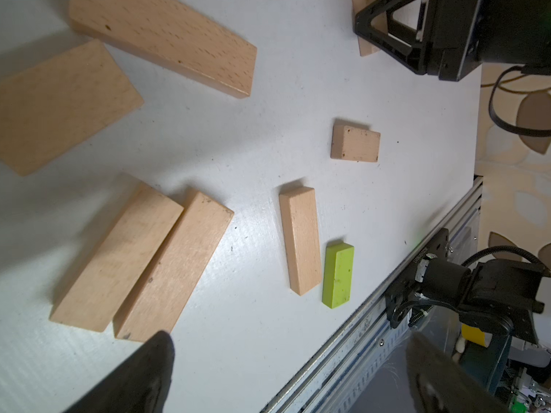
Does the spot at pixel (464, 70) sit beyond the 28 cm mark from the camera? Nope
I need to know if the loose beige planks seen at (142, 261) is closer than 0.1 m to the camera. Nope
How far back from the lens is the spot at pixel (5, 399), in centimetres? The spot at pixel (5, 399) sits about 12.7 cm away.
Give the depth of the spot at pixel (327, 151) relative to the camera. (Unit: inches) Depth: 8.9 in.
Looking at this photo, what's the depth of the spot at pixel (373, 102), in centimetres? About 25.1 cm from the camera.
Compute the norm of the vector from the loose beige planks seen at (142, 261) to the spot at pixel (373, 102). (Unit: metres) Around 0.247 m, point to point.
